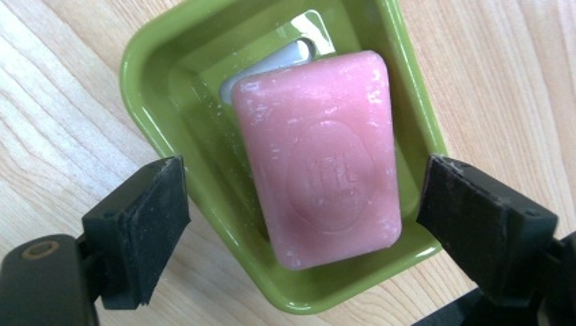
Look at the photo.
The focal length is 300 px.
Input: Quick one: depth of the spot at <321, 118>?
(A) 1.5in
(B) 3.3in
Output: B
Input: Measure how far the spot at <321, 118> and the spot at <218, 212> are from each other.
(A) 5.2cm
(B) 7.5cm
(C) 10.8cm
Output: A
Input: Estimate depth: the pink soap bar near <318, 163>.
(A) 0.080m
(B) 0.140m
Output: A
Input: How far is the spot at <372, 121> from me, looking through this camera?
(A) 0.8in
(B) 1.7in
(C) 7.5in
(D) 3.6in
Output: D
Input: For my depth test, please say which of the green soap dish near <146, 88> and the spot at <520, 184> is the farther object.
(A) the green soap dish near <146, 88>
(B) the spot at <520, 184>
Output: B
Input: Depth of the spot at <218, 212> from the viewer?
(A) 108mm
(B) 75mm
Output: A
